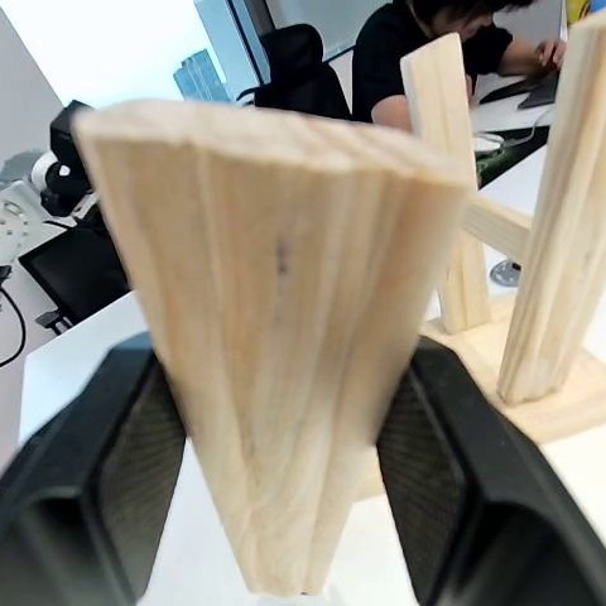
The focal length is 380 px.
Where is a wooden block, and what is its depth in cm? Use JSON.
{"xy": [254, 309], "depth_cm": 5.9}
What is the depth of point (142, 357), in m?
0.07
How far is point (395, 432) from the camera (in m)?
0.07
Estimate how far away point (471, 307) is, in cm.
31.3
